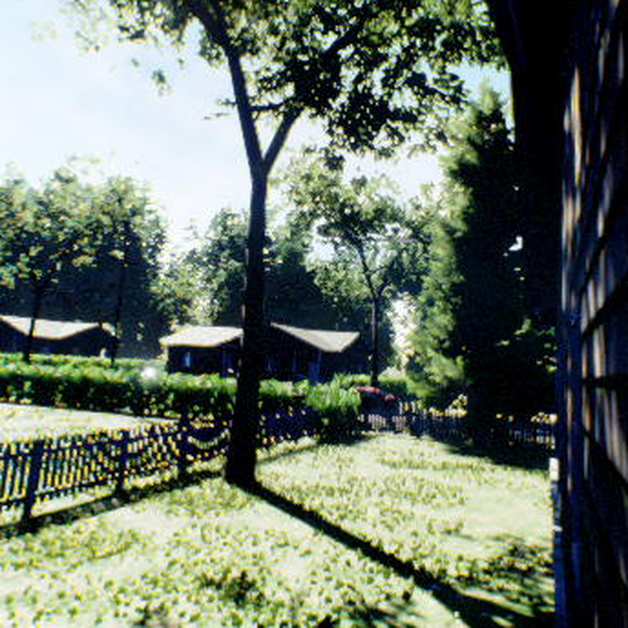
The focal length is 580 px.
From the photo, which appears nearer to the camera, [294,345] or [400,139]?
[400,139]

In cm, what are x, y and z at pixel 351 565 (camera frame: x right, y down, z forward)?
(62, 389, 945)

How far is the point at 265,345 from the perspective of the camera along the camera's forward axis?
57.2 m

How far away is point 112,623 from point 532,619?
5.20 meters

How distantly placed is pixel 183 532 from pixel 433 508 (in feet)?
18.9

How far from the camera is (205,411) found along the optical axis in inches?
1199

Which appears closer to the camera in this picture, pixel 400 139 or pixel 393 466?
pixel 400 139

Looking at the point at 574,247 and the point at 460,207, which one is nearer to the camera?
the point at 574,247

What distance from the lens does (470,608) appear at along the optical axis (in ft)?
26.3

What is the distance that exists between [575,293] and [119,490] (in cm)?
1258

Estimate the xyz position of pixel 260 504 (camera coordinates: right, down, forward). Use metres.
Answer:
(-1.12, 4.13, 13.24)

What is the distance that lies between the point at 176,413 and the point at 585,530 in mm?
30537

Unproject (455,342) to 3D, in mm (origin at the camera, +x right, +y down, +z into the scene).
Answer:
(6275, 1216, 25440)

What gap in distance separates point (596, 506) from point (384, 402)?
38421 mm

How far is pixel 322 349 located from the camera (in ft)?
179

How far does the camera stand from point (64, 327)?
8054 centimetres

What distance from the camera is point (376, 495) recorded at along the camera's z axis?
14709 mm

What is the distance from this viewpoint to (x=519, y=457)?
22.7 metres

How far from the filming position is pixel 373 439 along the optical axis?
26.1 meters

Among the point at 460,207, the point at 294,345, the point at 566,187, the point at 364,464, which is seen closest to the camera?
the point at 566,187

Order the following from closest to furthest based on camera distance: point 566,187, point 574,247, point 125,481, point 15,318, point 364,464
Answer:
1. point 574,247
2. point 566,187
3. point 125,481
4. point 364,464
5. point 15,318

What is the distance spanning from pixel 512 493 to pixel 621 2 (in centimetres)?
1607

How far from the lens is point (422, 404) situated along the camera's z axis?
84.5 feet
